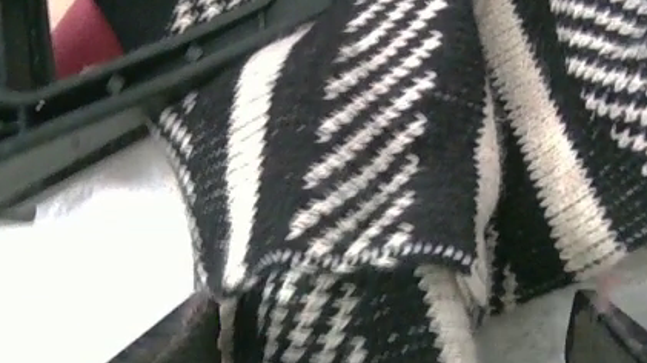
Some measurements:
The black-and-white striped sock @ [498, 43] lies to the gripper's right.
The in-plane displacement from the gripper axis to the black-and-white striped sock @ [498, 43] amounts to 2.0 cm right and 3.2 cm up.
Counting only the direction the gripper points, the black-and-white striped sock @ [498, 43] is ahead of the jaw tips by 4.1 cm.
